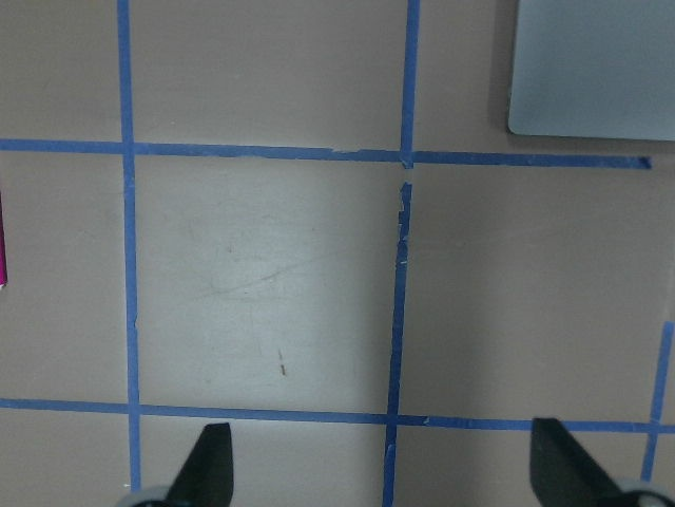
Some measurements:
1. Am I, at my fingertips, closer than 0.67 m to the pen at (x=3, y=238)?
yep
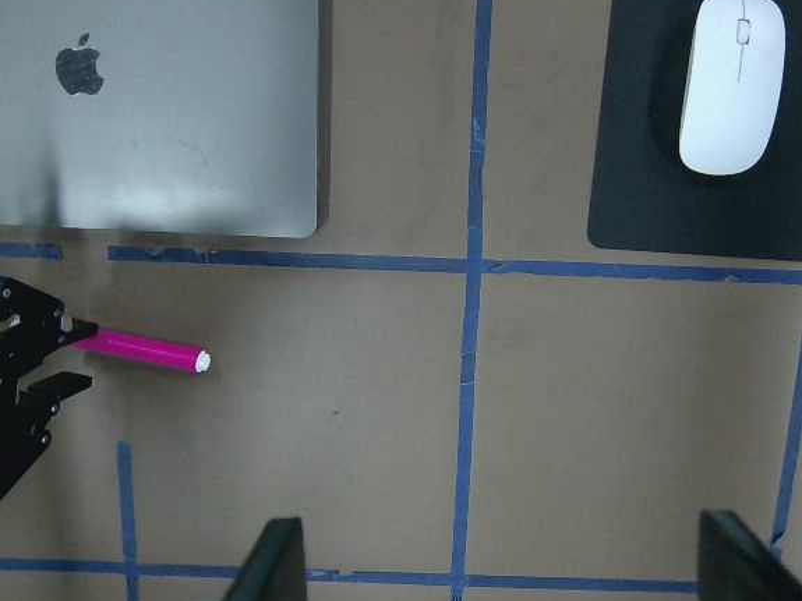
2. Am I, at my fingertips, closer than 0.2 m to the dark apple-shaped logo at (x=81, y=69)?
nope
